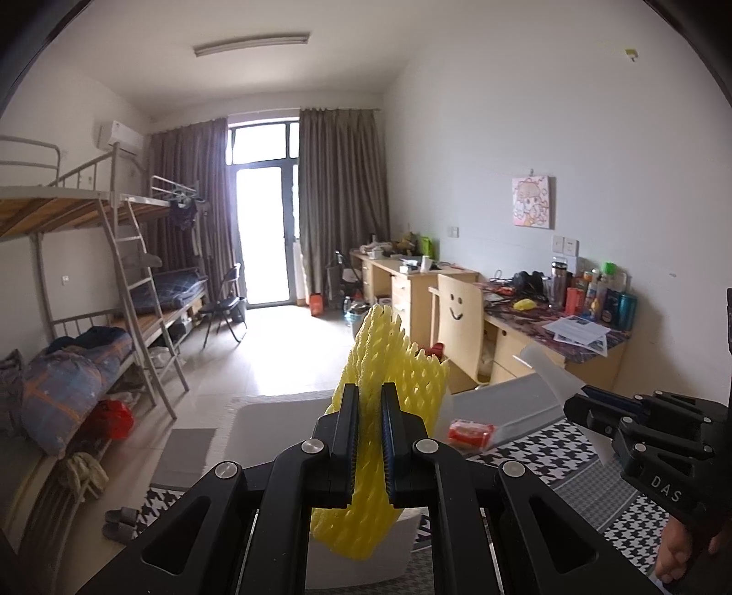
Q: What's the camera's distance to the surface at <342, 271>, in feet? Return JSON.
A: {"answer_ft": 10.5}
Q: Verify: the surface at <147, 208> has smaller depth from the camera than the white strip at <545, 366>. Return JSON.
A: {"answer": false}
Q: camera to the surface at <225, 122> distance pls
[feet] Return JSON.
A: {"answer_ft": 8.7}
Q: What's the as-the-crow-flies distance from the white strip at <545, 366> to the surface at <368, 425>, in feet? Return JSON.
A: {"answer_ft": 0.5}
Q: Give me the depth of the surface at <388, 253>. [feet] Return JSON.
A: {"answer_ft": 9.4}
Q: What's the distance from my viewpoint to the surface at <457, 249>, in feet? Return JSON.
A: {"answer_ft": 7.1}
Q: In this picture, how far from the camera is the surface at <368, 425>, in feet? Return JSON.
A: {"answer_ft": 0.4}
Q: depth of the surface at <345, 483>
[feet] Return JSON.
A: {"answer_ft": 0.2}
